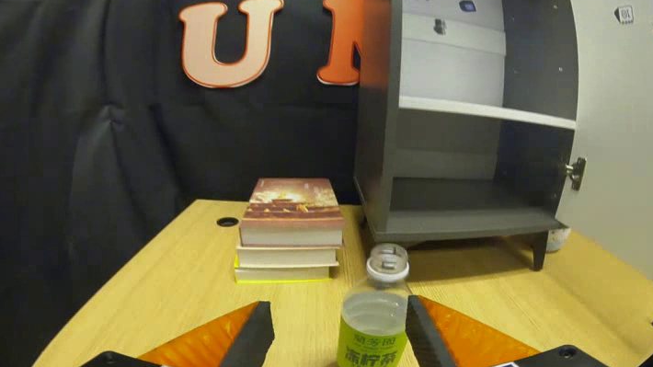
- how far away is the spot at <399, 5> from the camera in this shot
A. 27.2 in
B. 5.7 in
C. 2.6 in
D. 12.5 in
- D.
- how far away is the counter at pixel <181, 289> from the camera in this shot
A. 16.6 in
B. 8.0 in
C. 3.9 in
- A.
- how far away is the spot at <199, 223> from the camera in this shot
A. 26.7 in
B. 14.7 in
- A.
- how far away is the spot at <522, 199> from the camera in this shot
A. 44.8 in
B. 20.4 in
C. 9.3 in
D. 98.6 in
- B.
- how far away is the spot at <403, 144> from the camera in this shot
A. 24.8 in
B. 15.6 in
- A.
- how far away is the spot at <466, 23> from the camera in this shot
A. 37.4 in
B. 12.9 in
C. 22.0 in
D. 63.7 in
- C.
